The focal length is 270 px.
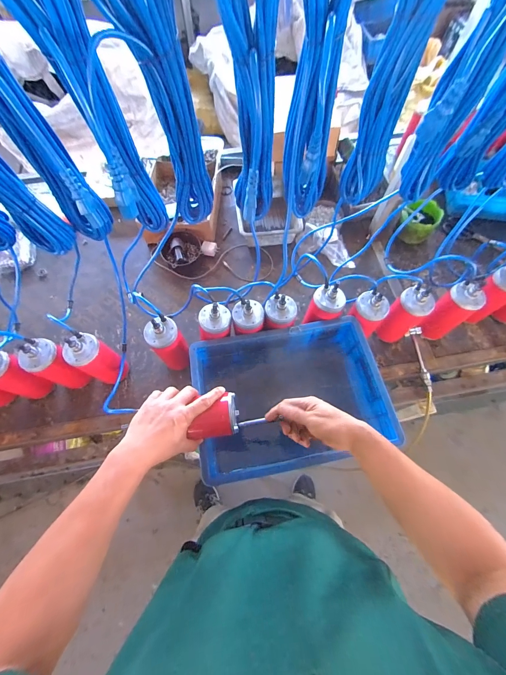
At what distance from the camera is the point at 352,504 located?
123.9 centimetres

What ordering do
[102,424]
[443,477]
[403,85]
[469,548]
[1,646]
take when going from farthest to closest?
[443,477] > [102,424] > [403,85] > [469,548] > [1,646]

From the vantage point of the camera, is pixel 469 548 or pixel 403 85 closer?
pixel 469 548

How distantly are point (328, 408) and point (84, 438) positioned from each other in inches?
50.75

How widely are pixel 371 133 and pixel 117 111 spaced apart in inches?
14.75

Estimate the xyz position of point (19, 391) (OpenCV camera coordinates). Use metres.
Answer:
(-0.555, 0.129, 0.652)

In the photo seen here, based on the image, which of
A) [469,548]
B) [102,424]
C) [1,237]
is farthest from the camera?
[102,424]

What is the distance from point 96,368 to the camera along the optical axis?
0.628 metres

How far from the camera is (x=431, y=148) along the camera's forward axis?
0.461m

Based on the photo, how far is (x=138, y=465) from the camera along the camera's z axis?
0.402 metres

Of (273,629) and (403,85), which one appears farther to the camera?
(403,85)

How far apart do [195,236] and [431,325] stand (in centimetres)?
74.6

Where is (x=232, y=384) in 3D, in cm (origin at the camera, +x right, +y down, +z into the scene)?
(-5.1, 12.1, 70.1)

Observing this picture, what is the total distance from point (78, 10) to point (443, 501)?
2.287ft

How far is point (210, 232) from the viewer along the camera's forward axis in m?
0.883

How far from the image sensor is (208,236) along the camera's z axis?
889 mm

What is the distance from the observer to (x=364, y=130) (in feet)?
1.443

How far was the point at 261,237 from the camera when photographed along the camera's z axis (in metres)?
0.879

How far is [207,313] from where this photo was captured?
62.7 cm

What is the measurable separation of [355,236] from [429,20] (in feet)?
2.103

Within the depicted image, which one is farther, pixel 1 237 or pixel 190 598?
pixel 1 237

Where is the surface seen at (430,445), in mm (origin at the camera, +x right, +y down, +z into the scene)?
(912, 553, 1407)

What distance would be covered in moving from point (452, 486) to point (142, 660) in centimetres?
164.9
